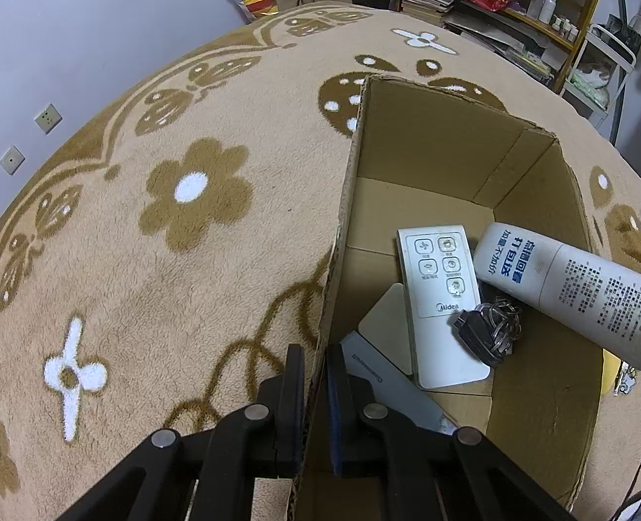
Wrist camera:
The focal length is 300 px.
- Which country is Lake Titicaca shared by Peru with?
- Bolivia
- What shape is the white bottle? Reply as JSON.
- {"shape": "cylinder"}
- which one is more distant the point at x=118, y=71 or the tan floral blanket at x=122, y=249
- the point at x=118, y=71
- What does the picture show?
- A black gripper reaches into an open cardboard box holding a white remote, a white bottle and a coiled black cable, on a tan floral cloth.
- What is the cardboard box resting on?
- It rests on a tan, fuzzy cloth with a floral pattern.
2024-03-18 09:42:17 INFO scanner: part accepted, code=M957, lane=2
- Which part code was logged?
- M957
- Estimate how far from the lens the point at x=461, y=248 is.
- about 18.6 centimetres
